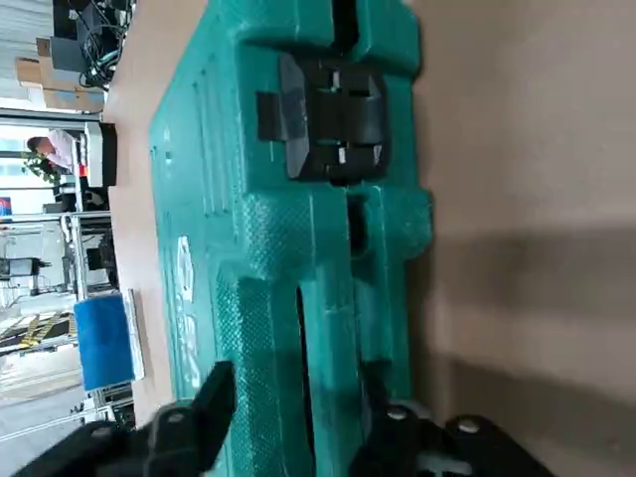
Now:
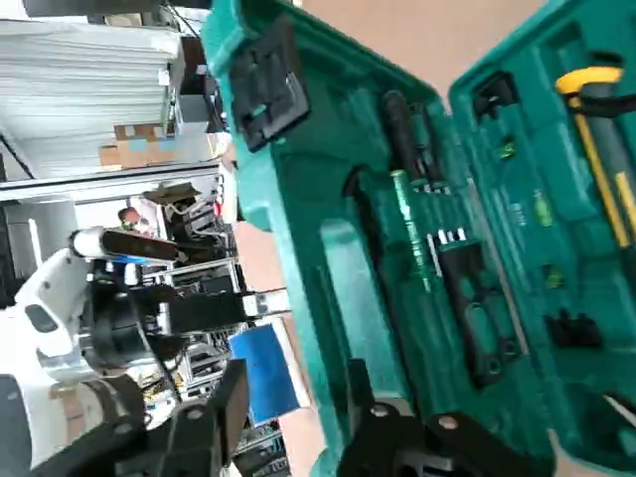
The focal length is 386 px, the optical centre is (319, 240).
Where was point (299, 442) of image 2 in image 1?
[141, 412]
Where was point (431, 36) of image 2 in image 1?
hidden
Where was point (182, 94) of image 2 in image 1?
[57, 36]
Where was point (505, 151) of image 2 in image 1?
hidden
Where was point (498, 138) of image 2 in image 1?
hidden
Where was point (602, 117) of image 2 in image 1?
hidden
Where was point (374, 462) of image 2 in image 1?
on the gripper
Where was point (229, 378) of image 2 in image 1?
on the gripper
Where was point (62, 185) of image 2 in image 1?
out of view
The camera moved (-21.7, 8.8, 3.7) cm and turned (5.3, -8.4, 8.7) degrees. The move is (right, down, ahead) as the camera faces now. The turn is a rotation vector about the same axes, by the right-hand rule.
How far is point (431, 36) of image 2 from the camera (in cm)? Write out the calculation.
Match in image 1: hidden, so can't triangulate
Depth ≈ 42.2 cm
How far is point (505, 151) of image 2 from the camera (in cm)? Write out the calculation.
Match in image 1: hidden, so can't triangulate
Depth ≈ 33.4 cm
